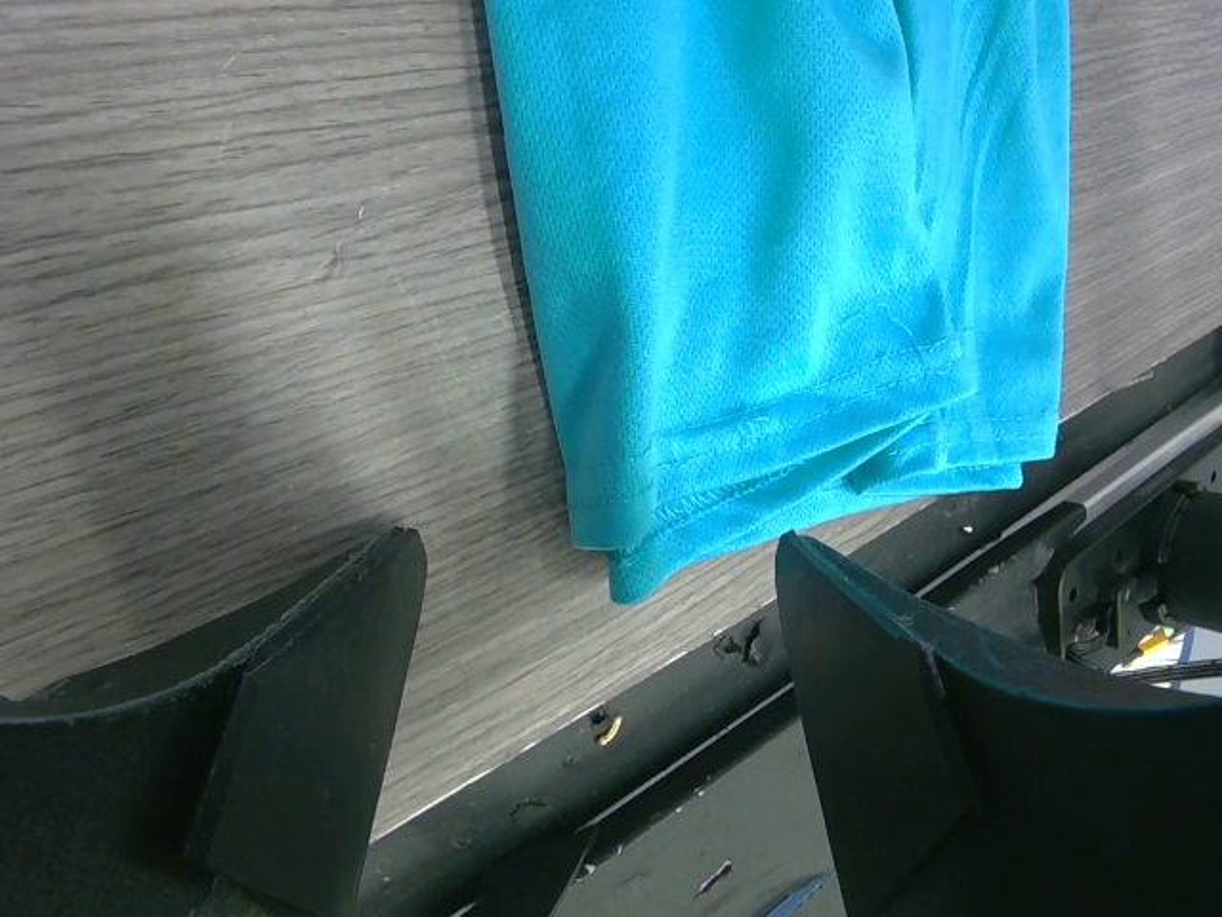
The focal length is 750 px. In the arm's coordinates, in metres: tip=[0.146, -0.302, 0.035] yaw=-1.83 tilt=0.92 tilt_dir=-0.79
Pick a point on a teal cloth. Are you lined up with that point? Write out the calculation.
Teal cloth: pixel (791, 205)
Going straight down, the gripper lands at: (535, 532)
Error right in the picture ~ 0.059 m
Error up in the picture ~ 0.076 m
Picture right, in the arm's axes = (cos(yaw), sin(yaw)) = (cos(-1.83), sin(-1.83)) = (-0.256, -0.967)
Picture up, in the arm's axes = (-sin(yaw), cos(yaw)) = (0.967, -0.256)
Move = error right * picture right + error up * picture up = 0.059 * (-0.256, -0.967) + 0.076 * (0.967, -0.256) = (0.058, -0.077) m
Goal = tip + move = (0.146, -0.302) + (0.058, -0.077) = (0.204, -0.379) m
Distance to move = sqrt(0.058**2 + (-0.077)**2) = 0.096 m
Lined up (within 0.02 m)? 0.096 >= 0.02, so no
